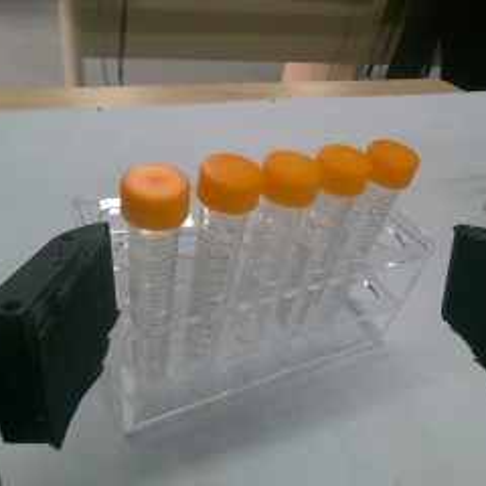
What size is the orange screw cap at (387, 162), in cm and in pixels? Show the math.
Actual size ≈ 1.9 cm
Endpoints: (366, 152), (411, 175)
Apparent size = √((411 − 366)² + (175 − 152)²) = 51 px
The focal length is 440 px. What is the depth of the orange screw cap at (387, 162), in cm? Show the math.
Distance from the camera = focal length × actual size ÷ apparent size = 440 × 1.9 ÷ 51 = 16.4 cm
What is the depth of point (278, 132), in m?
0.451
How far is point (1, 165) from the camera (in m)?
0.335
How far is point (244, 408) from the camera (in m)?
0.213
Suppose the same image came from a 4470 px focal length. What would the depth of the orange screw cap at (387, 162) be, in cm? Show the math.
Distance from the camera = focal length × actual size ÷ apparent size = 4470 × 1.9 ÷ 51 = 166.5 cm
